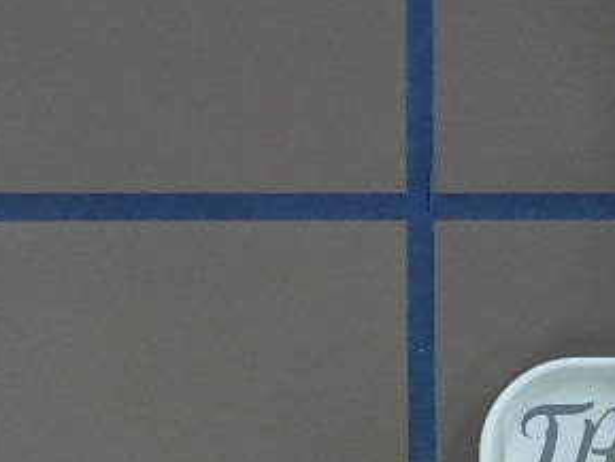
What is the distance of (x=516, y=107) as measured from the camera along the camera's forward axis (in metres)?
0.363

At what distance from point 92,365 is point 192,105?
0.099m

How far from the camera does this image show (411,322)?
0.356 metres

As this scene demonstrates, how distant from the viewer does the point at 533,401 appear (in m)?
0.351

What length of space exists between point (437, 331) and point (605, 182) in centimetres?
8.2

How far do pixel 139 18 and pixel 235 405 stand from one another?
5.60 inches

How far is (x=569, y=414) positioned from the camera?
1.155 ft

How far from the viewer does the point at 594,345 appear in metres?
0.357

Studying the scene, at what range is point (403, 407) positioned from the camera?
1.158ft

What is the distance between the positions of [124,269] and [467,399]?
132 mm

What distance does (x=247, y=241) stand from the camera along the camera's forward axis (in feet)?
1.170

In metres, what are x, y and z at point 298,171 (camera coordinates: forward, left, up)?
(0.359, 0.003, 0.021)

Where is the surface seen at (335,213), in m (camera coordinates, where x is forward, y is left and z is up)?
(0.358, -0.010, 0.006)

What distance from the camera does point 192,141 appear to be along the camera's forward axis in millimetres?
359

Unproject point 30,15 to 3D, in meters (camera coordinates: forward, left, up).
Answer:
(0.361, 0.098, 0.076)

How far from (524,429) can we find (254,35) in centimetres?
17.2

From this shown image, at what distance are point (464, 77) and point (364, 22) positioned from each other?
0.135 ft

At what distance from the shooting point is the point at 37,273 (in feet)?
1.161
